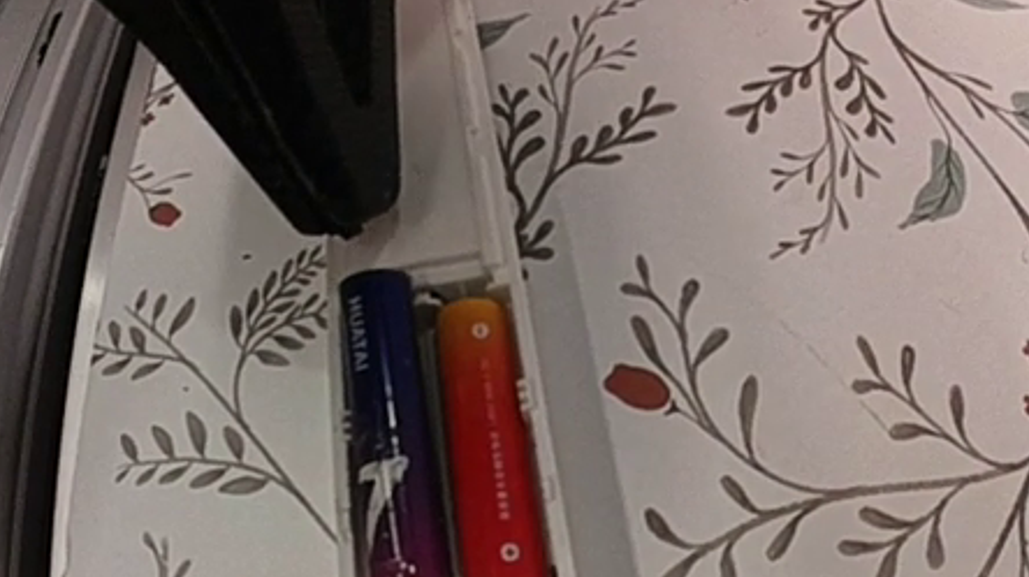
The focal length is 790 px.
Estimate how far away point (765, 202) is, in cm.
14.0
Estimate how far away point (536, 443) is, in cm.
9.9
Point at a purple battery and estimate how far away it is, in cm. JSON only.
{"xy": [390, 453], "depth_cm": 9.8}
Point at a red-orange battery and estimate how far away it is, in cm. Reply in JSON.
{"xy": [499, 522], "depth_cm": 9.3}
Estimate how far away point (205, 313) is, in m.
0.14
